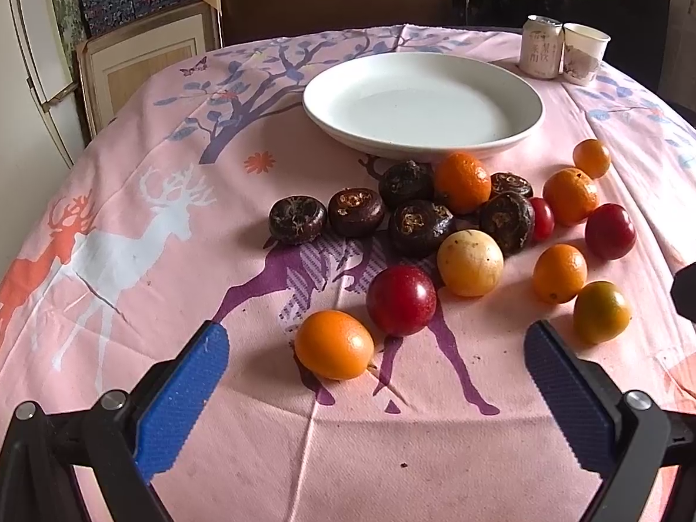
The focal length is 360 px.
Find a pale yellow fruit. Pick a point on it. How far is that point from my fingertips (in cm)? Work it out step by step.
Where the fingertips would meet: at (374, 318), depth ≈ 13.1 cm
Pale yellow fruit: at (469, 262), depth ≈ 20.4 cm
Forward = object depth − fingertip depth = 20.4 − 13.1 = 7.3 cm
Right of the fingertips ≈ 5.5 cm
Down from the fingertips ≈ -1.2 cm
Straight-line distance = √(forward² + right² + down²) = √(7.3² + 5.5² + (-1.2)²) = 9.2 cm
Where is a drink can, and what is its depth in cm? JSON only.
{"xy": [540, 46], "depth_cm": 44.0}
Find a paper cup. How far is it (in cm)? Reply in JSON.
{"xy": [585, 51], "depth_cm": 41.5}
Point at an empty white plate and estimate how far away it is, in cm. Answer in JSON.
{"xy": [421, 103], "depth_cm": 39.7}
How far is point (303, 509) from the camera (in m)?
0.129
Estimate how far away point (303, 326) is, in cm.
17.8
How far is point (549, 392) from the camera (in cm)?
8.9
